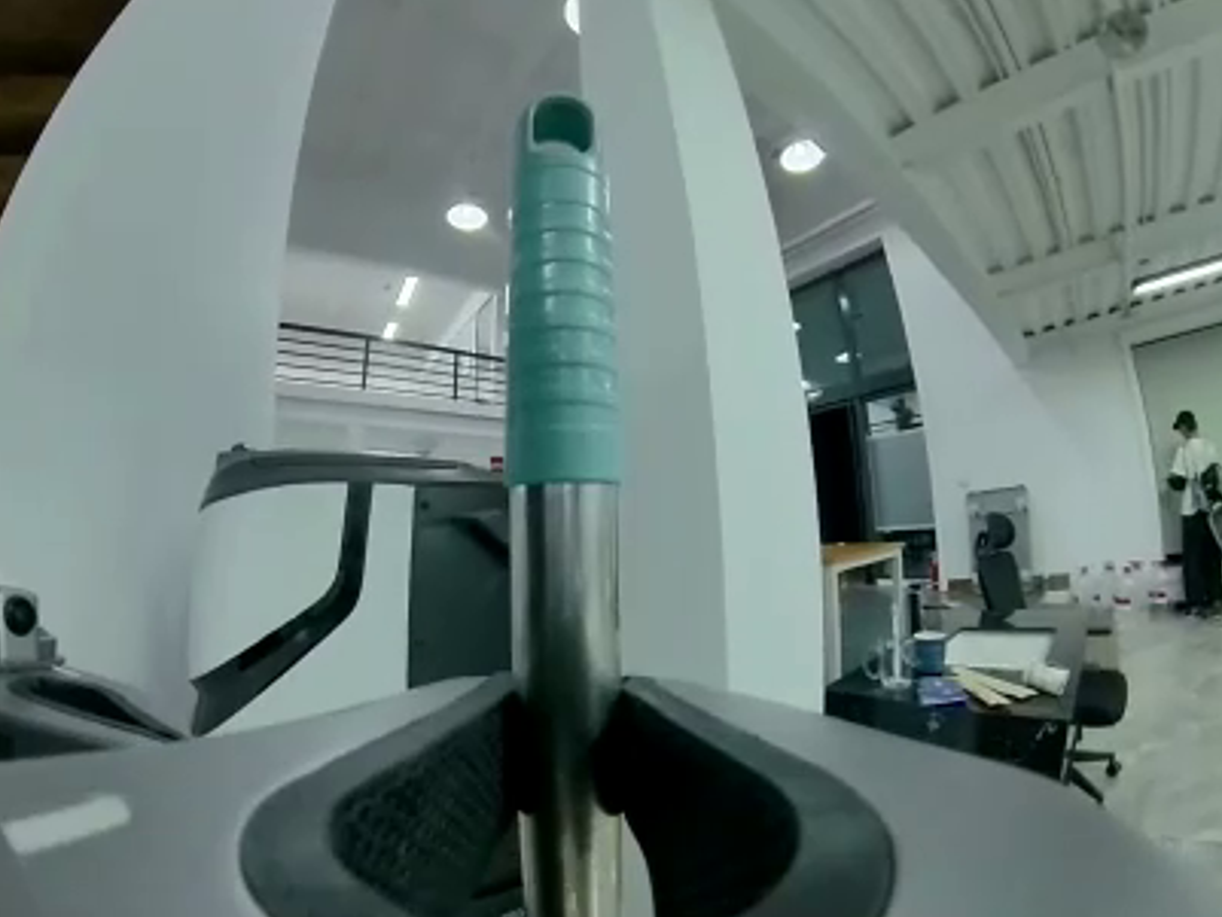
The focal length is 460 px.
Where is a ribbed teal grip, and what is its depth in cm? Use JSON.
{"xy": [562, 284], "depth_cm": 9.7}
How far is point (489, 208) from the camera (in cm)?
574.3
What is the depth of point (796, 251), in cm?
632.7
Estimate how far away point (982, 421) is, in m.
3.998
